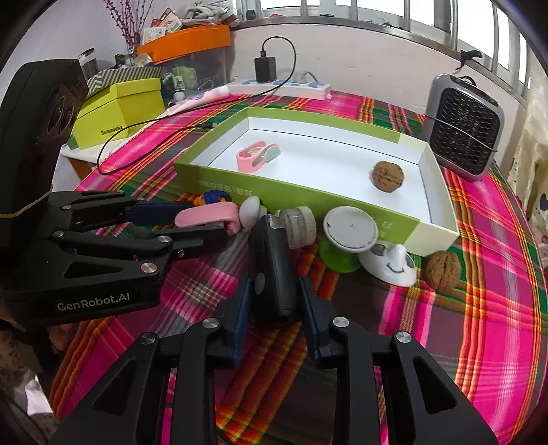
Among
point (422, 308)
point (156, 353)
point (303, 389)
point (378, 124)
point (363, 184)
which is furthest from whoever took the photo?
point (378, 124)

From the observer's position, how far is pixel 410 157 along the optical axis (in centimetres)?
20.9

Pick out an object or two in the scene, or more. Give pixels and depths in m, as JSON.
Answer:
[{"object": "black case", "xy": [274, 264], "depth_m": 0.110}]

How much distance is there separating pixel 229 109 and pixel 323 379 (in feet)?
1.396

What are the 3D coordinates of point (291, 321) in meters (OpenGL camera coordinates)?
(0.009, -0.046, -0.099)

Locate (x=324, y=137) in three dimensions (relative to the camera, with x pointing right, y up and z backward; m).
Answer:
(0.065, 0.116, -0.243)

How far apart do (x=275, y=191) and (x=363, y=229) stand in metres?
0.065

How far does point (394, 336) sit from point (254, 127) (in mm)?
284

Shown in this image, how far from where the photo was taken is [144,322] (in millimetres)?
115

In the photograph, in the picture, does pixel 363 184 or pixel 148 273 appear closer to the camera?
pixel 148 273

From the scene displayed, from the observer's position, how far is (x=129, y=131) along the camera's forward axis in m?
0.338

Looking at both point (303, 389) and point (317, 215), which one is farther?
point (317, 215)

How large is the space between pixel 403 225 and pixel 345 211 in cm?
4.3

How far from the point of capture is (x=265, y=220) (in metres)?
0.128

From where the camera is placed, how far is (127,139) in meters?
0.332

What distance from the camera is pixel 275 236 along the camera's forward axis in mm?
122

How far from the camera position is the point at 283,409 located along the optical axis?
8.3 cm

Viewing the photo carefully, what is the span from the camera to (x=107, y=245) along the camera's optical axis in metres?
0.075
